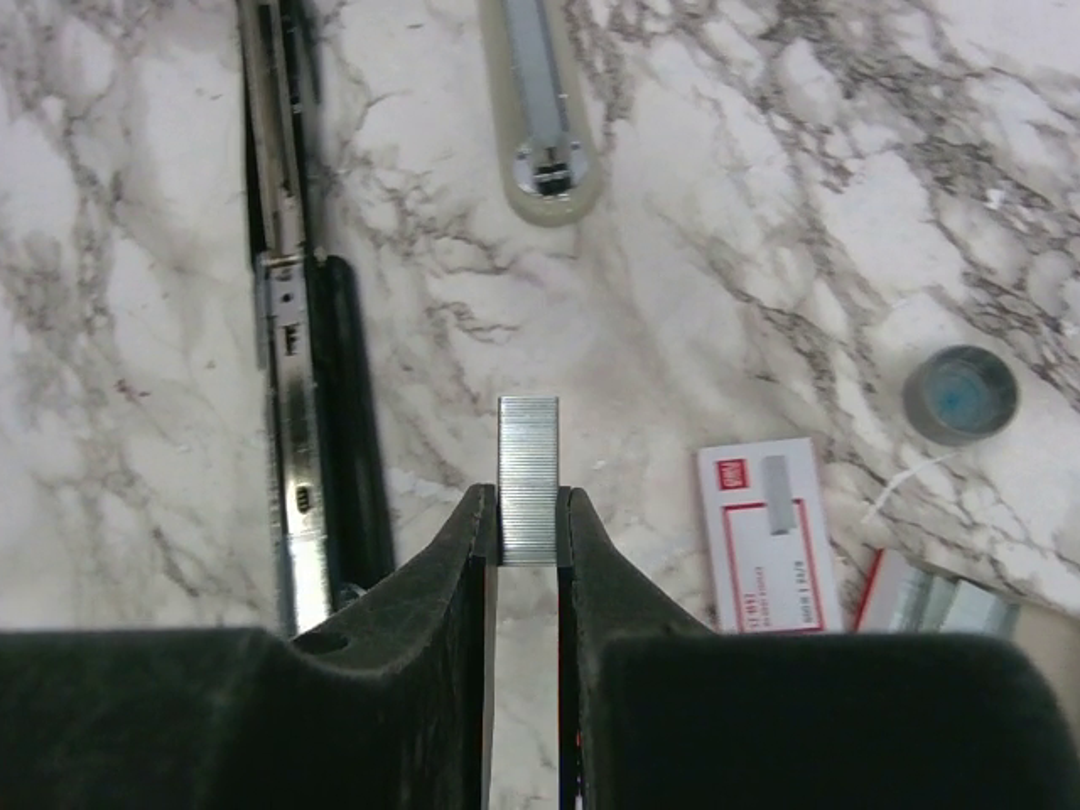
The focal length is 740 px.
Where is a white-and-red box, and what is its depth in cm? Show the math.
Position in the image: (773, 569)
Endpoints: (710, 547), (825, 532)
Span in pixels = sqrt((825 - 710)^2 + (547 - 532)^2) = 116 px
Physical span ≈ 3.8 cm
Distance = focal length * physical span / span in pixels = 740 * 3.8 / 116 = 24.2 cm
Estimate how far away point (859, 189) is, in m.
0.277
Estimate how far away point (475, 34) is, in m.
0.305
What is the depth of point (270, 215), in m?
0.260
